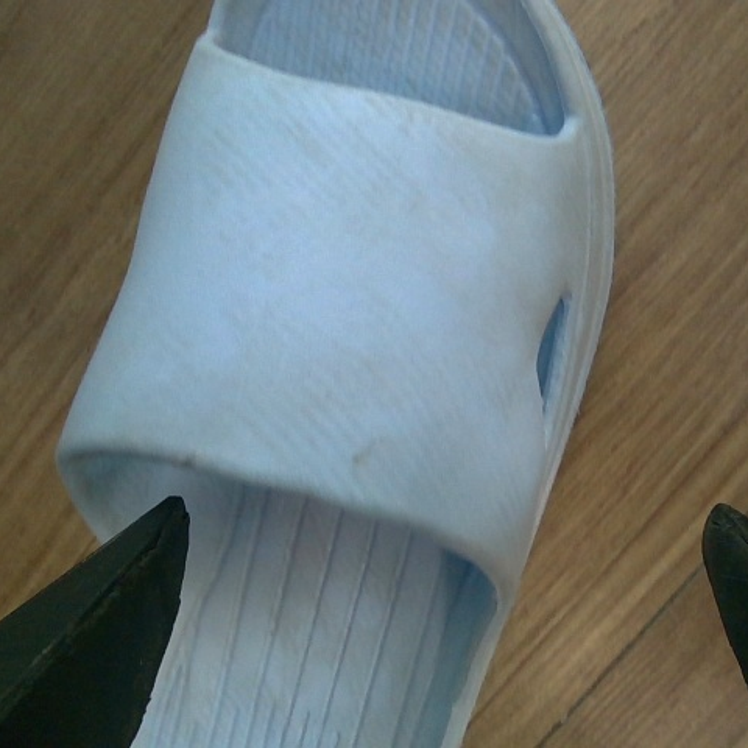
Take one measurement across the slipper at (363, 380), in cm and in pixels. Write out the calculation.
Real span ≈ 9.3 cm
Edge pixels: (118, 299), (563, 447)
Span in the image = √((563 − 118)² + (447 − 299)²) = 469 px
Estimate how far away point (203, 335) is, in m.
0.09
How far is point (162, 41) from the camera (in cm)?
14.6
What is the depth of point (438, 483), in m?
0.09
